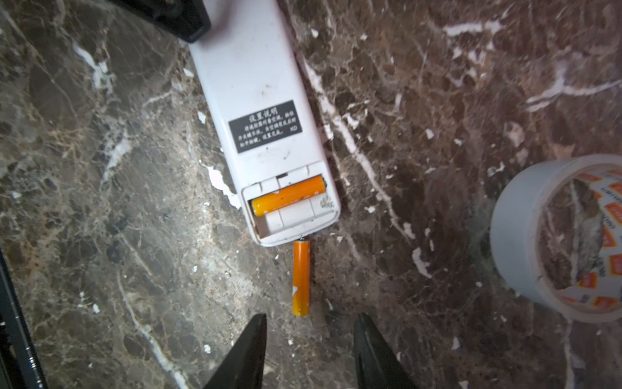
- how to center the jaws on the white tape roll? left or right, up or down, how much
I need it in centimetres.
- Right 13.3 centimeters; up 3.7 centimeters
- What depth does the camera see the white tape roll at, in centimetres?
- 12.8 centimeters
